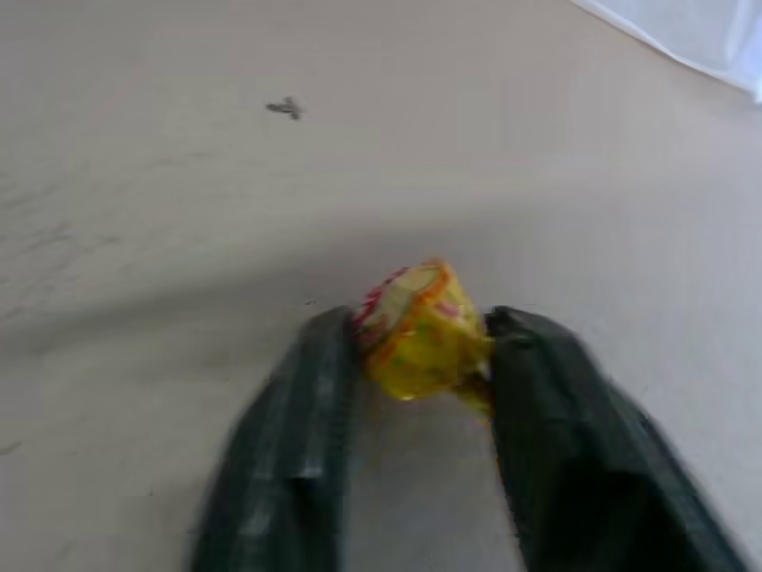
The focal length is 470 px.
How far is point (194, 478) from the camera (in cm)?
7.9
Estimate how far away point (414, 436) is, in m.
0.09
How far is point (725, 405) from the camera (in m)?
0.12
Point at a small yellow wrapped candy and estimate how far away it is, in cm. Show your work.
Location: (417, 331)
Edges: (421, 398), (428, 261)
Apparent size = sqrt((428 - 421)^2 + (398 - 261)^2) = 137 px
Actual size: about 2.7 cm
Distance = focal length * actual size / apparent size = 470 * 2.7 / 137 = 9.3 cm
